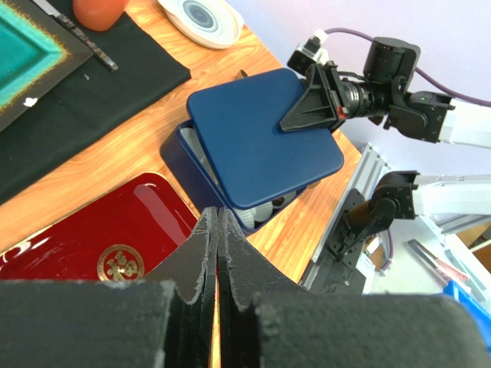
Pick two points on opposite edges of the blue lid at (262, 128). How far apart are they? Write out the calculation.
Physical size ~ 18.1 cm
Endpoints: (240, 79), (290, 191)
Size in the image = sqrt((290 - 240)**2 + (191 - 79)**2) = 123 px
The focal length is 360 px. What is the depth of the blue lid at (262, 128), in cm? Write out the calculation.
Depth = focal length * physical size / size in the image = 360 * 18.1 / 123 = 53.0 cm
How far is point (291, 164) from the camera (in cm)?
48.9
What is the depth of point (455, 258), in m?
0.89
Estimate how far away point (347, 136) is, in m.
0.94
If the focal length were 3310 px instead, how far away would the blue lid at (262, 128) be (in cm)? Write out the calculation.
Depth = focal length * physical size / size in the image = 3310 * 18.1 / 123 = 487.1 cm
